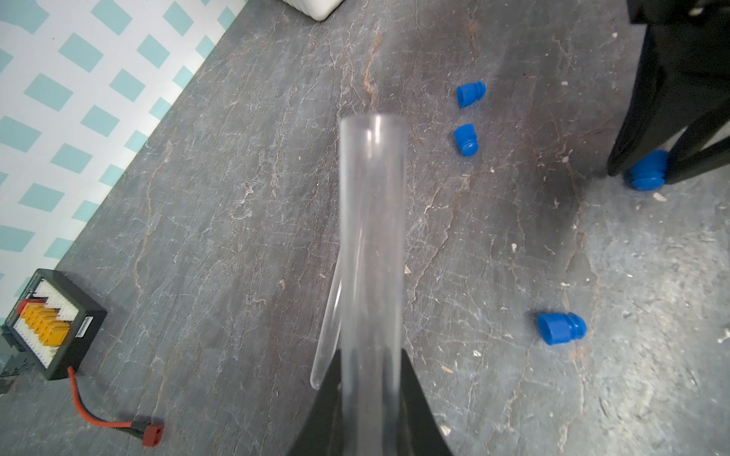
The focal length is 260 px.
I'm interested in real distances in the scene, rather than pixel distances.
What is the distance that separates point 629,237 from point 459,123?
137 mm

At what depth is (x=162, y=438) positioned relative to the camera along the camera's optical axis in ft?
0.71

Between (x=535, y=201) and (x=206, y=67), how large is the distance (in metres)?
0.47

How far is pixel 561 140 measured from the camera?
0.618ft

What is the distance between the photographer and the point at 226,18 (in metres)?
0.43

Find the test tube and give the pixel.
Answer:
[371, 237]

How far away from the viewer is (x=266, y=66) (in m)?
0.34

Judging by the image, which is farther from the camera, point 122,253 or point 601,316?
point 122,253

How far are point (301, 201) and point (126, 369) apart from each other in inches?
9.16

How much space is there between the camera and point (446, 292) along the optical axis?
18.0 cm

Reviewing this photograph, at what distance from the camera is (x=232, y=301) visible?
236 millimetres

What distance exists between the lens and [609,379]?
14.0 cm

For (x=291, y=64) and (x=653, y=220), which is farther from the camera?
(x=291, y=64)

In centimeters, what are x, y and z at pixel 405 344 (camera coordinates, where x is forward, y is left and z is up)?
(17.8, -2.5, -8.0)

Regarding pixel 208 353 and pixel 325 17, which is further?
pixel 325 17

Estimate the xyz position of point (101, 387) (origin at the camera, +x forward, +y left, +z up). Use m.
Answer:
(0.254, 0.268, -0.155)

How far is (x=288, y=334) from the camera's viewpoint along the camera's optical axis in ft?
0.68

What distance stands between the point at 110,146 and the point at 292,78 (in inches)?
11.98
